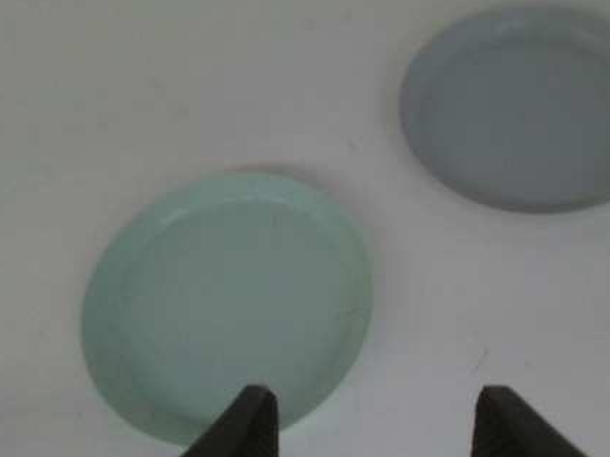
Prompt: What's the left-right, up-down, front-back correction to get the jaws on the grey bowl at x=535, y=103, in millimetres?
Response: right by 131 millimetres, then up by 10 millimetres, then forward by 377 millimetres

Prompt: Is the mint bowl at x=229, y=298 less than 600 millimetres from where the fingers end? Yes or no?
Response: yes

